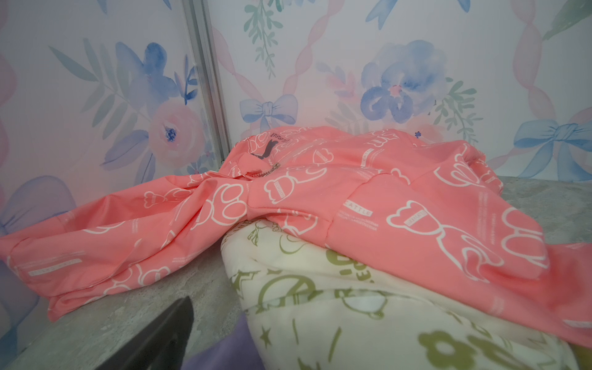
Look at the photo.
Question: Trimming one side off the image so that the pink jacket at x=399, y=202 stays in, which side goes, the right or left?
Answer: left

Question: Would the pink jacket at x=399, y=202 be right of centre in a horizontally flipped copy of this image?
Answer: no

